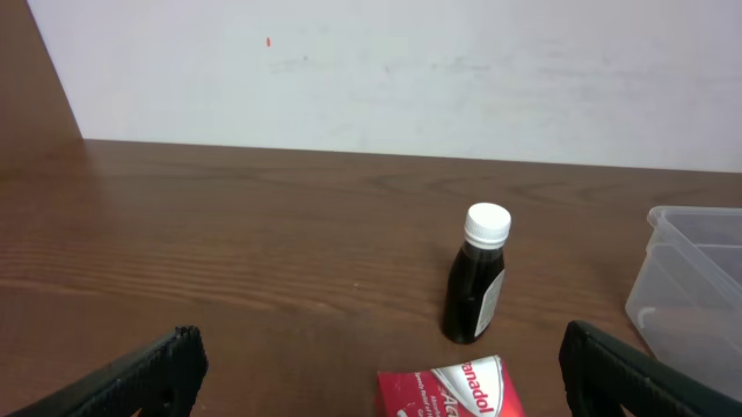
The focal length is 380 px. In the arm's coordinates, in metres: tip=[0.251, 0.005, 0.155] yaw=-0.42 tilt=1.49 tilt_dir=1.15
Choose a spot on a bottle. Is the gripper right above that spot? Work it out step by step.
Bottle: pixel (480, 278)
Where the gripper would land: below the picture
Offset right in the picture ≈ 0.081 m
Offset up in the picture ≈ 0.141 m
Picture right, in the arm's axes = (cos(yaw), sin(yaw)) = (cos(-0.42), sin(-0.42)) = (0.913, -0.408)
Picture up, in the arm's axes = (-sin(yaw), cos(yaw)) = (0.408, 0.913)
Move = offset right × picture right + offset up × picture up = 0.081 × (0.913, -0.408) + 0.141 × (0.408, 0.913) = (0.131, 0.096) m
Target = tip + move = (0.251, 0.005) + (0.131, 0.096) = (0.382, 0.101) m
Length of the move = √(0.131² + 0.096²) = 0.162 m
Lined up (within 0.02 m)? 0.162 ≥ 0.02, so no
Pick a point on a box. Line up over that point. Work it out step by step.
Box: pixel (451, 392)
Where the gripper would land: below the picture
Offset right in the picture ≈ 0.054 m
Offset up in the picture ≈ 0.073 m
Picture right, in the arm's axes = (cos(yaw), sin(yaw)) = (cos(-0.42), sin(-0.42)) = (0.913, -0.408)
Picture up, in the arm's axes = (-sin(yaw), cos(yaw)) = (0.408, 0.913)
Move = offset right × picture right + offset up × picture up = 0.054 × (0.913, -0.408) + 0.073 × (0.408, 0.913) = (0.079, 0.045) m
Target = tip + move = (0.251, 0.005) + (0.079, 0.045) = (0.330, 0.050) m
Length of the move = √(0.079² + 0.045²) = 0.091 m
Lined up before the move (within 0.02 m)? 0.091 ≥ 0.02, so no
